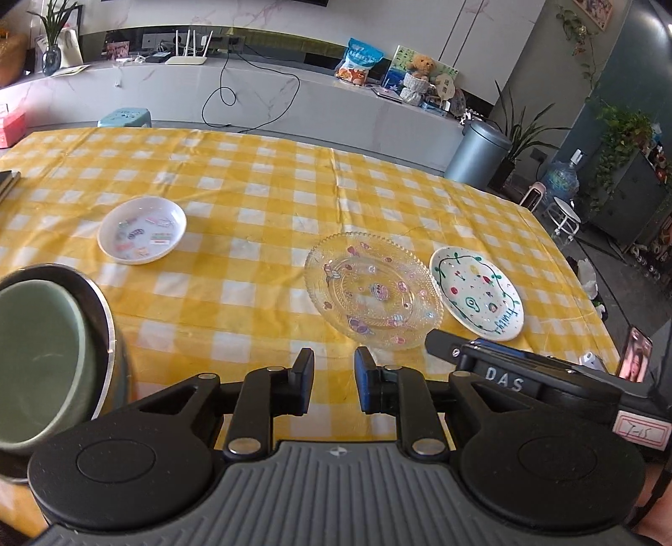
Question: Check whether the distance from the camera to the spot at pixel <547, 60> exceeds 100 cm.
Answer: Yes

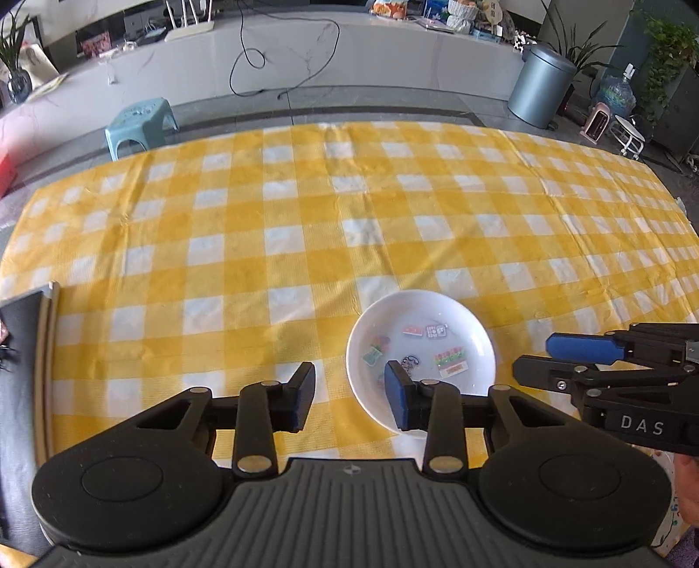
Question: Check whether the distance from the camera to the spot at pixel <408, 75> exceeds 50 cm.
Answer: Yes

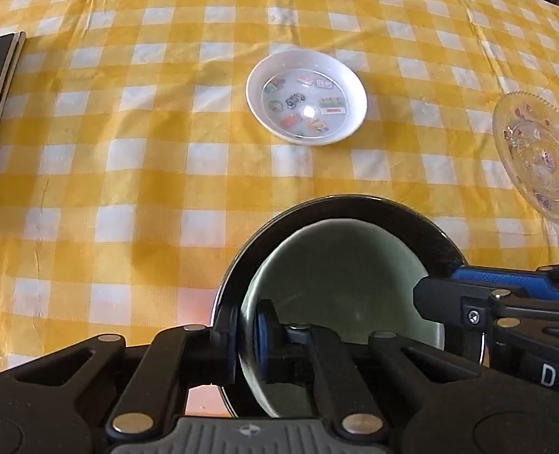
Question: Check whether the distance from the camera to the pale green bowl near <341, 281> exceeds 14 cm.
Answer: Yes

